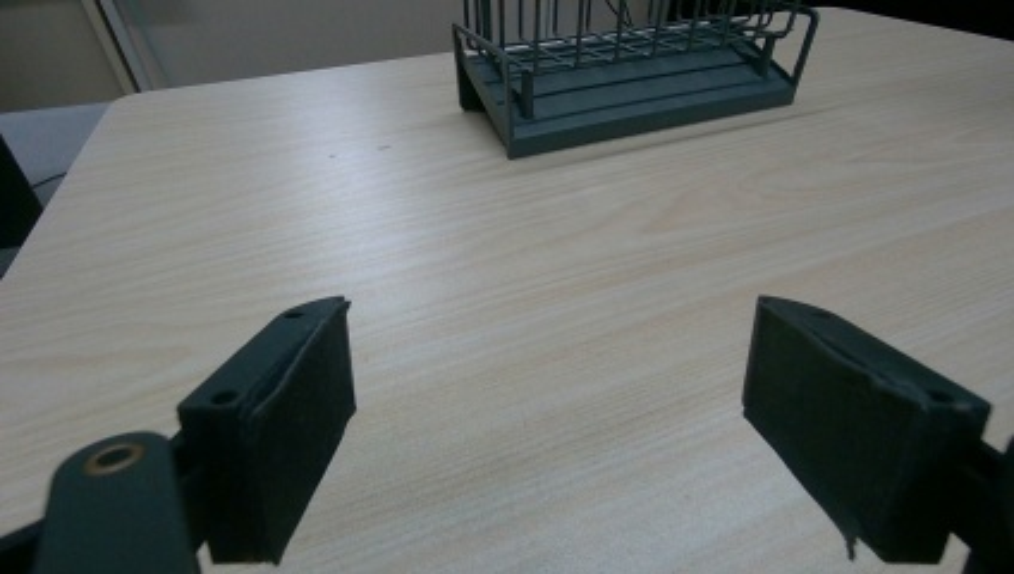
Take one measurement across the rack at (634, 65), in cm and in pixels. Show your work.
Real span ≈ 25.0 cm
Opposite edges: (457, 80), (799, 80)
Span in the image = 799 - 457 = 342 px
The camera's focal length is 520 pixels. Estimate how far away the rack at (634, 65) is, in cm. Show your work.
Depth = focal length × real span / span in the image = 520 × 25.0 / 342 = 38.0 cm
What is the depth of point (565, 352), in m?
0.194
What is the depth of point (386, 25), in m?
1.578
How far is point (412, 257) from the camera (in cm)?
24.4
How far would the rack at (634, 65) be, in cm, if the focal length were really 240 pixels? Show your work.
Depth = focal length × real span / span in the image = 240 × 25.0 / 342 = 17.5 cm
